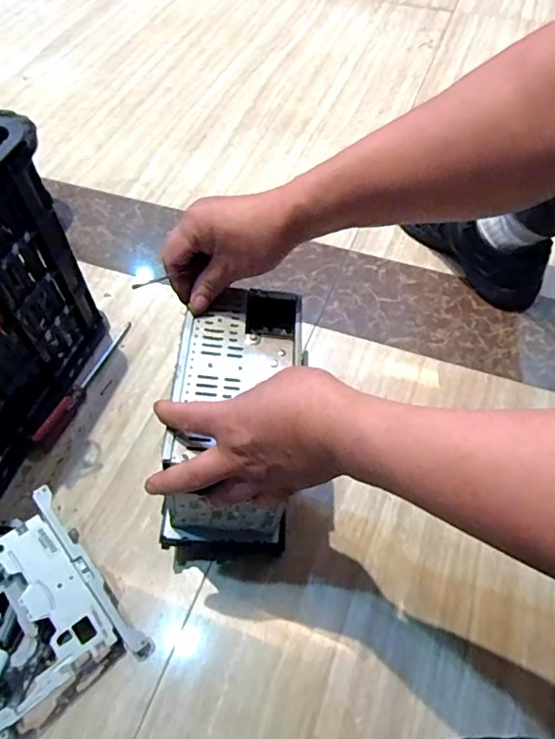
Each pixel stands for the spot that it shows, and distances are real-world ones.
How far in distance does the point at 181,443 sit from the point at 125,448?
0.257 meters

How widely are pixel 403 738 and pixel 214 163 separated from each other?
2.775 feet

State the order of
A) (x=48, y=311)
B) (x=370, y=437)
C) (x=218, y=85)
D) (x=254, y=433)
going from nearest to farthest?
(x=370, y=437), (x=254, y=433), (x=48, y=311), (x=218, y=85)

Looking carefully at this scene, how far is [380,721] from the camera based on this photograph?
47.3 cm

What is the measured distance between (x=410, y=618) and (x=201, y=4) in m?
1.404

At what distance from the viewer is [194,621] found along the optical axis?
0.527 m

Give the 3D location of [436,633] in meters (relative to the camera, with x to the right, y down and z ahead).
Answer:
(0.152, 0.252, 0.512)

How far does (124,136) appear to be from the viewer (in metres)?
0.997

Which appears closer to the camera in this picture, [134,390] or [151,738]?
[151,738]

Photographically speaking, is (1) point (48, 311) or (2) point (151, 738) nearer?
(2) point (151, 738)

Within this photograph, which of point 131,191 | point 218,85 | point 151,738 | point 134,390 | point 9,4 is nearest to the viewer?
point 151,738

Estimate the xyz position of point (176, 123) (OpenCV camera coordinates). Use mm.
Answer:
(-190, -464, 1008)

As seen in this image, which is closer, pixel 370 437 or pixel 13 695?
pixel 370 437

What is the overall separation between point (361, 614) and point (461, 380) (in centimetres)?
30.1

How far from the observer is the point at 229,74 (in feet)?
3.642

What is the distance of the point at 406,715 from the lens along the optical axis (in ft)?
1.554

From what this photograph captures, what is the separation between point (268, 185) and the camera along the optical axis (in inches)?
35.77

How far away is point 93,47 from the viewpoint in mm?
1187

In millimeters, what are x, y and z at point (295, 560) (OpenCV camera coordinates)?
(18, 197, 551)

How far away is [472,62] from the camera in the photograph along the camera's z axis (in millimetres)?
1097

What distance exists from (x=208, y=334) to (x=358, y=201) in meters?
0.166

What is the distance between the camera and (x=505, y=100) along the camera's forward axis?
1.078 ft

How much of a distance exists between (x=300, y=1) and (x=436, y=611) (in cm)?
136.0
